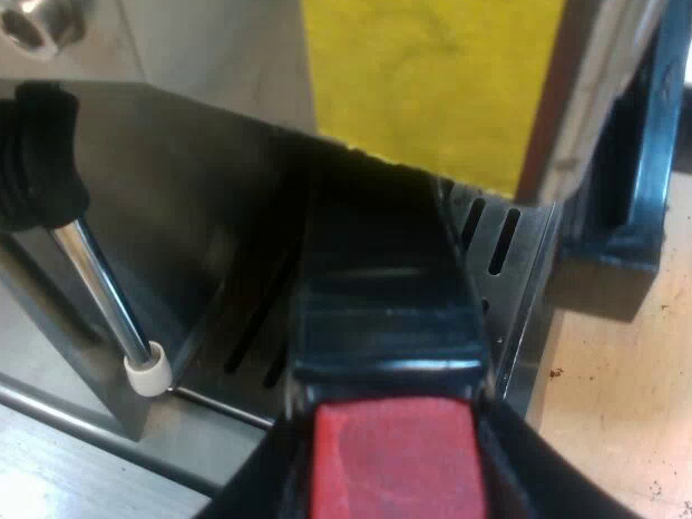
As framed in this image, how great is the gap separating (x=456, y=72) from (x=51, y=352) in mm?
176

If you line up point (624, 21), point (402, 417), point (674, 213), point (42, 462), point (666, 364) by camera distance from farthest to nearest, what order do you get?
1. point (674, 213)
2. point (666, 364)
3. point (42, 462)
4. point (402, 417)
5. point (624, 21)

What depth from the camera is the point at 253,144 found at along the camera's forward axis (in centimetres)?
25.7

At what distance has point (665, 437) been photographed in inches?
11.52

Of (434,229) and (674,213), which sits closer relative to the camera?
(434,229)

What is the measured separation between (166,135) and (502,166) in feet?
0.456

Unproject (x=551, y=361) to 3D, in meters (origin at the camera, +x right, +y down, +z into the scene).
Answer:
(0.096, 0.048, 0.314)

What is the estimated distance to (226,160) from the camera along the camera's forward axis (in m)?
0.238

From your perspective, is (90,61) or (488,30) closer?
(488,30)

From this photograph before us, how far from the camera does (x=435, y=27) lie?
6.6 cm

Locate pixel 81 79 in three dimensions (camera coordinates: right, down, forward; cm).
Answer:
(-3.7, -2.5, 9.6)

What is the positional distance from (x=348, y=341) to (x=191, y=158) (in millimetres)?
146

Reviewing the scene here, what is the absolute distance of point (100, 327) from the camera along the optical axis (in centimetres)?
19.6

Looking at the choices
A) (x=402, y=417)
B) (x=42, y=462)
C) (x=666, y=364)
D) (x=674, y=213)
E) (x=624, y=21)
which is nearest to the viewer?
(x=624, y=21)

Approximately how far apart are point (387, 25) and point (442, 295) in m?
0.034

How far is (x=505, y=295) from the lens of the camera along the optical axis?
26.8 centimetres

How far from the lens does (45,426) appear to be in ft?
0.805

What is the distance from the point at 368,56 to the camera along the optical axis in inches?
2.85

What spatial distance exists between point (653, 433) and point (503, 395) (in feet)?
0.313

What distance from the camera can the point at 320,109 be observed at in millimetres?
82

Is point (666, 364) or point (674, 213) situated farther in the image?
point (674, 213)

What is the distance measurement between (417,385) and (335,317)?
0.013 m

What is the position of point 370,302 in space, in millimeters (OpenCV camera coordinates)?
(3, 5, 85)
